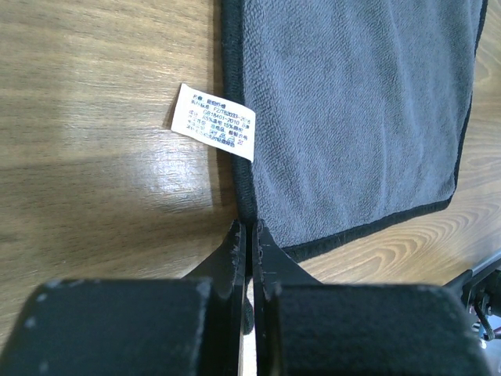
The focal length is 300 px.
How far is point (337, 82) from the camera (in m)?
0.174
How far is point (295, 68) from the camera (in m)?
0.154
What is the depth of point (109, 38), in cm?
10.6
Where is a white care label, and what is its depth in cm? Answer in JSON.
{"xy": [214, 121], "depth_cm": 13.1}
